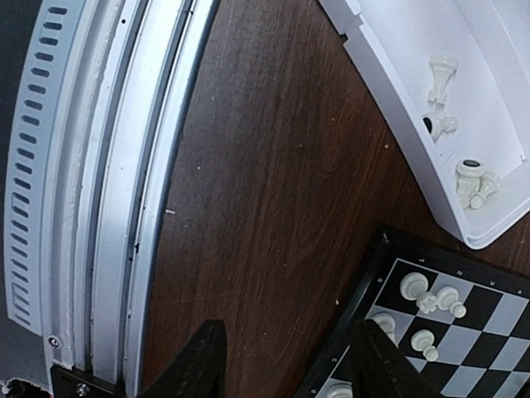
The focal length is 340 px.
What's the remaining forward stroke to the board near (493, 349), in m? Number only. 0.057
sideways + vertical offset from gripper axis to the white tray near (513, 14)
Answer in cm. right 15.7, up 10.4
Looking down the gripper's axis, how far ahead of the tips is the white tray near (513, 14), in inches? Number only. 5.7
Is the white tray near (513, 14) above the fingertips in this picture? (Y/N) Y
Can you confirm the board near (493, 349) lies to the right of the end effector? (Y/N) Y
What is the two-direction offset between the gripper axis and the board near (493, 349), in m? right 0.158, down 0.124
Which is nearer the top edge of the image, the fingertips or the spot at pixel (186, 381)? the fingertips
